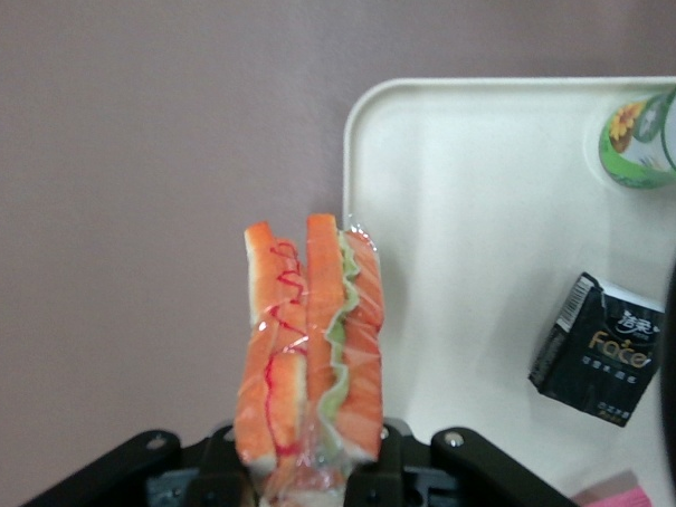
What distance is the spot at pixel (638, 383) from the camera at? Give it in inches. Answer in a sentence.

The spot at pixel (638, 383) sits about 9.0 inches away.

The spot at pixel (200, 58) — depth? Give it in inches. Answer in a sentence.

It's 10.4 inches away.

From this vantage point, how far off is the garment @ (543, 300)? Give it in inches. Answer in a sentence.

I can't see the garment here.

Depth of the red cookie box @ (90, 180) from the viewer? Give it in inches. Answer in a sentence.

I don't see any red cookie box in this image.

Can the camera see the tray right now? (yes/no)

yes

